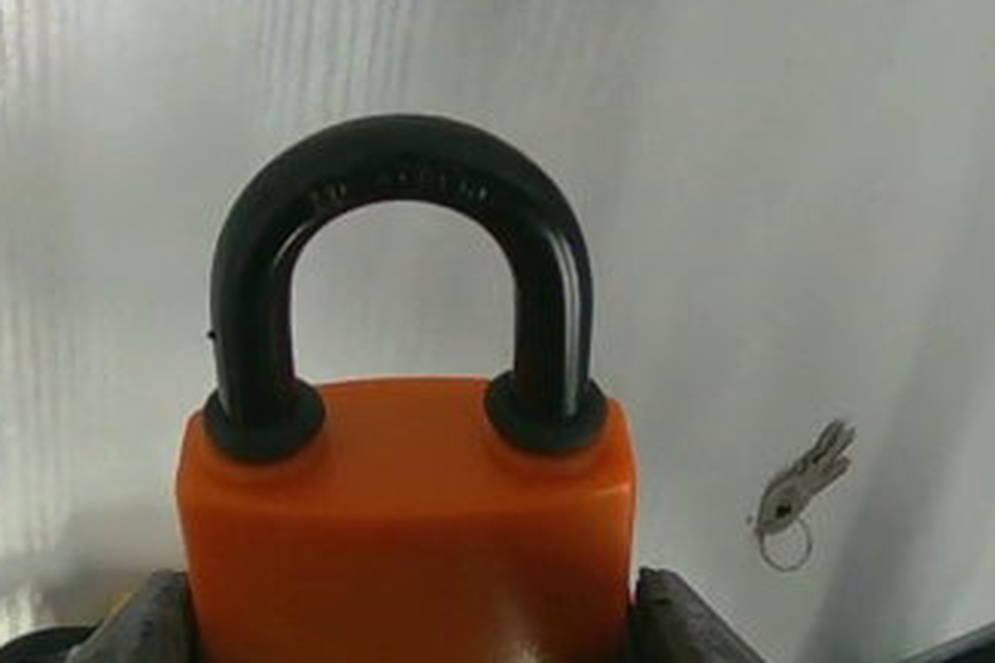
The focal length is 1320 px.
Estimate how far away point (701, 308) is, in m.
0.363
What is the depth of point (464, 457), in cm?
11.8
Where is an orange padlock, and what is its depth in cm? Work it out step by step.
Position in the image: (406, 506)
Opposite edges: (181, 460), (634, 460)
Span in pixels = 634 - 181 = 453 px
True span: about 4.0 cm
Depth = focal length * true span / span in pixels = 1320 * 4.0 / 453 = 11.7 cm
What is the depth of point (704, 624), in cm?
12.4
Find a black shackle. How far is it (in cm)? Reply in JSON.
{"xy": [406, 156], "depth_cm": 10.0}
